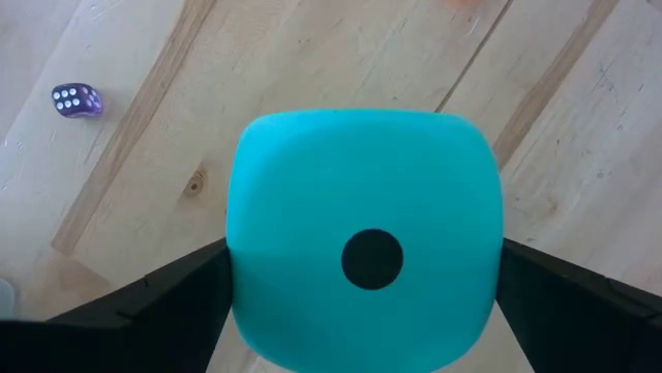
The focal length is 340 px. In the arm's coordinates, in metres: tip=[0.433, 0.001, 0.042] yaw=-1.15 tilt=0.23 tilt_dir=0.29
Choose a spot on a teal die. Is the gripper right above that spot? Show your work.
Teal die: at (364, 233)
Spot straight below the gripper: (364, 247)
Gap right in the picture: about -0.003 m
Gap up in the picture: about 0.009 m
Picture right, in the arm's axes = (cos(yaw), sin(yaw)) = (cos(-1.15), sin(-1.15)) = (0.408, -0.913)
Picture up, in the arm's axes = (-sin(yaw), cos(yaw)) = (0.913, 0.408)
Move = gap right * picture right + gap up * picture up = -0.003 * (0.408, -0.913) + 0.009 * (0.913, 0.408) = (0.007, 0.006) m
Target = tip + move = (0.433, 0.001) + (0.007, 0.006) = (0.440, 0.007) m
Length of the move = sqrt(0.007^2 + 0.006^2) = 0.009 m
Lined up (within 0.02 m)? 0.009 < 0.02, so yes
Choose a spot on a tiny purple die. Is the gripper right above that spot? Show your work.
Tiny purple die: at (77, 98)
Spot straight below the gripper: (364, 247)
Gap right in the picture: about -0.125 m
Gap up in the picture: about 0.055 m
Picture right, in the arm's axes = (cos(yaw), sin(yaw)) = (cos(-1.15), sin(-1.15)) = (0.408, -0.913)
Picture up, in the arm's axes = (-sin(yaw), cos(yaw)) = (0.913, 0.408)
Move = gap right * picture right + gap up * picture up = -0.125 * (0.408, -0.913) + 0.055 * (0.913, 0.408) = (-0.001, 0.137) m
Target = tip + move = (0.433, 0.001) + (-0.001, 0.137) = (0.432, 0.138) m
Length of the move = sqrt((-0.001)^2 + 0.137^2) = 0.137 m
Lined up (within 0.02 m)? 0.137 >= 0.02, so no
